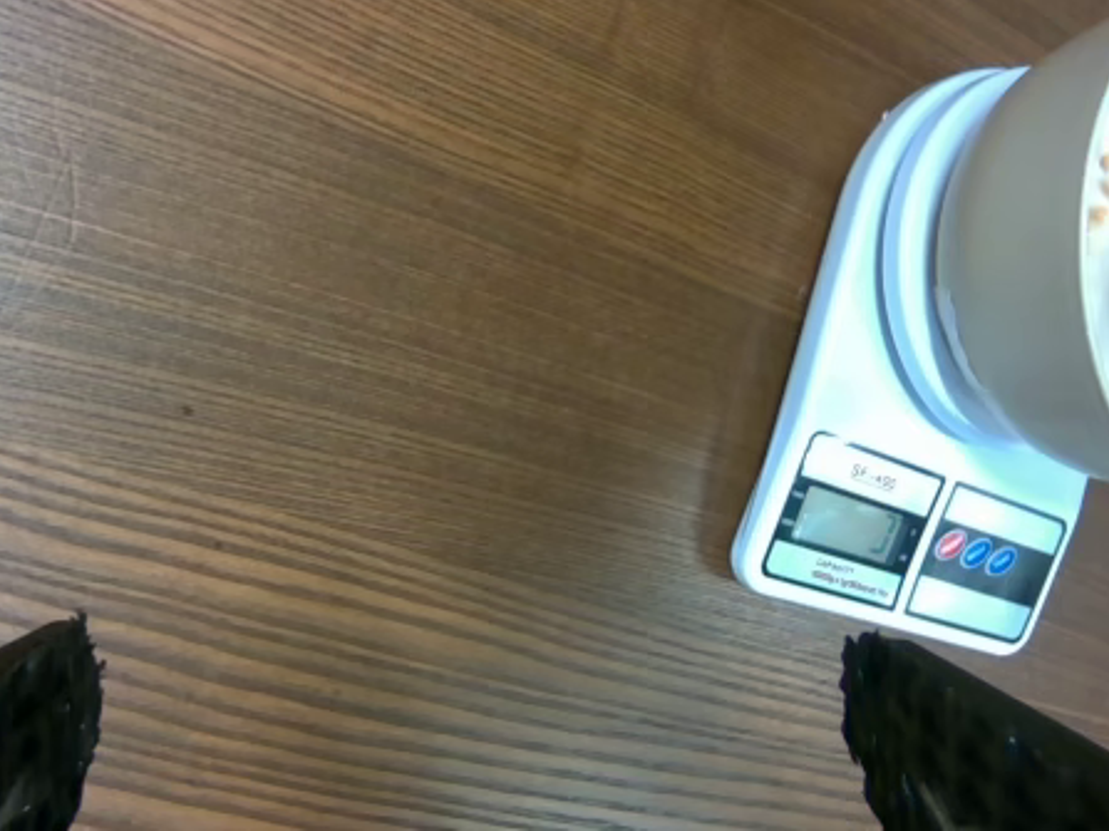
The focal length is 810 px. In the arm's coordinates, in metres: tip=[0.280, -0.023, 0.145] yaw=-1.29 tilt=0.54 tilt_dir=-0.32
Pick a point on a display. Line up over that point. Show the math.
Display: at (857, 527)
Where the gripper would land: (317, 488)
Offset right in the image ≈ 0.193 m
Offset up in the image ≈ -0.019 m
Image right, in the arm's axes = (cos(yaw), sin(yaw)) = (cos(-1.29), sin(-1.29)) = (0.277, -0.961)
Image up, in the arm's axes = (-sin(yaw), cos(yaw)) = (0.961, 0.277)
Move = offset right · image right + offset up · image up = 0.193 · (0.277, -0.961) + (-0.019) · (0.961, 0.277) = (0.035, -0.191) m
Target = tip + move = (0.280, -0.023) + (0.035, -0.191) = (0.315, -0.214) m
Distance to move = √(0.035² + (-0.191)²) = 0.194 m
Lined up before moving (within 0.02 m)? 0.194 ≥ 0.02, so no
